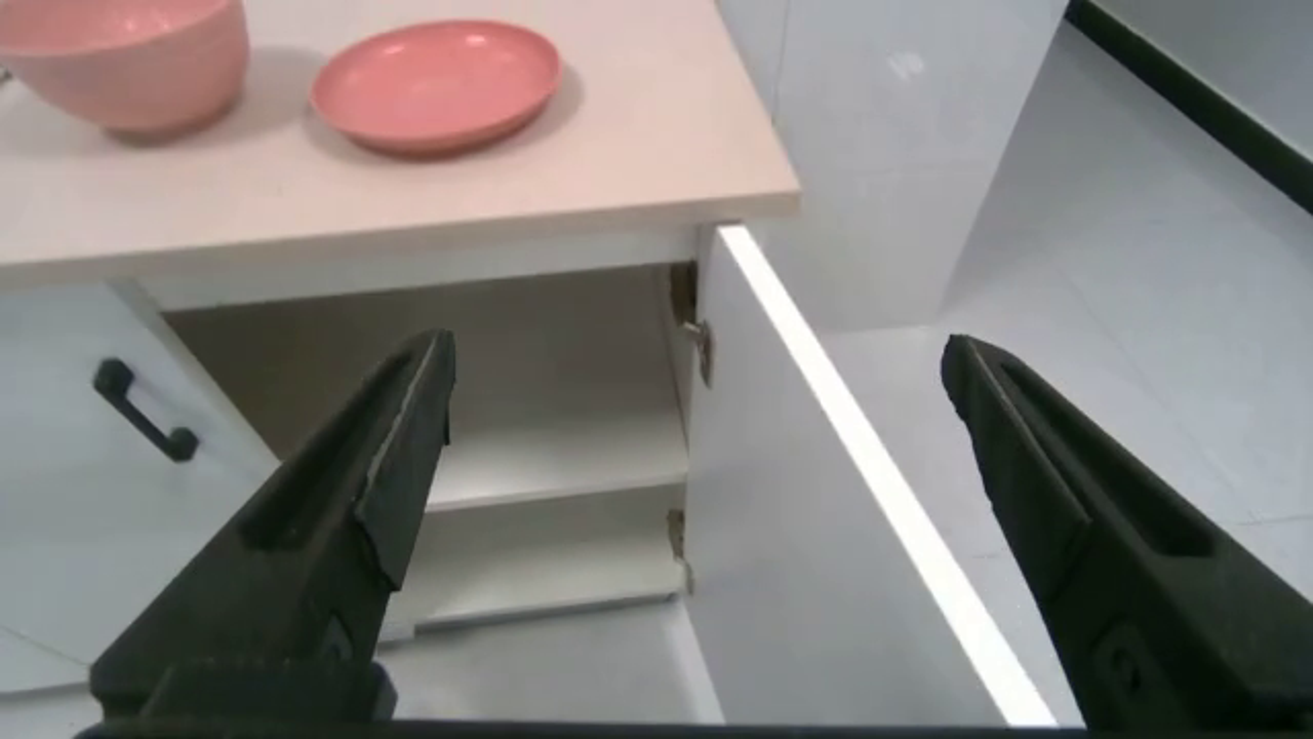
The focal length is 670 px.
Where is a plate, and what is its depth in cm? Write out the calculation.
Position in the image: (438, 83)
Opposite edges: (320, 114), (561, 62)
Apparent size = √((561 - 320)² + (114 - 62)²) = 247 px
True size ≈ 16.4 cm
Distance = focal length × true size / apparent size = 670 × 16.4 / 247 = 44.5 cm
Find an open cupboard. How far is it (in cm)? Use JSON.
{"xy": [513, 430], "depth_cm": 72.9}
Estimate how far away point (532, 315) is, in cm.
83.1
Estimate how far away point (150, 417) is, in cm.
51.6
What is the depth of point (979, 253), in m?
1.510
